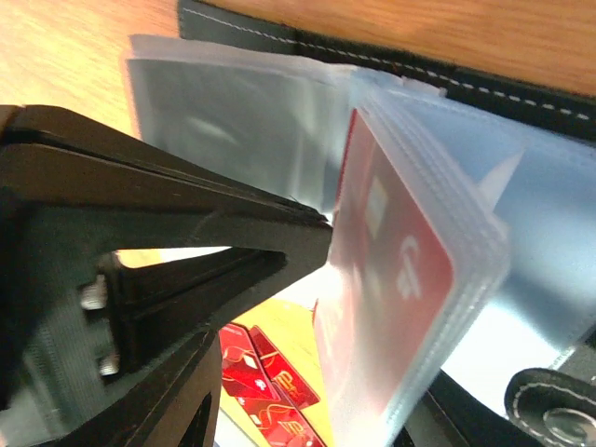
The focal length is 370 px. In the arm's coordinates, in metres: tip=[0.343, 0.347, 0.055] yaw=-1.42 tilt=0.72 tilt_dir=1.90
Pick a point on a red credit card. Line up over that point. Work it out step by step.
Red credit card: at (280, 370)
Going straight down, the gripper lands at: (381, 271)
Gap right in the image ≈ -0.052 m
Gap up in the image ≈ -0.103 m
Image right, in the arm's axes = (cos(yaw), sin(yaw)) = (cos(-1.42), sin(-1.42)) = (0.150, -0.989)
Image up, in the arm's axes = (-sin(yaw), cos(yaw)) = (0.989, 0.150)
Move = gap right × image right + gap up × image up = -0.052 × (0.150, -0.989) + (-0.103) × (0.989, 0.150) = (-0.110, 0.036) m
Goal = tip + move = (0.343, 0.347) + (-0.110, 0.036) = (0.233, 0.383) m
Distance to move = √((-0.110)² + 0.036²) = 0.116 m
Lined up to begin with (within 0.02 m)? 0.116 ≥ 0.02, so no
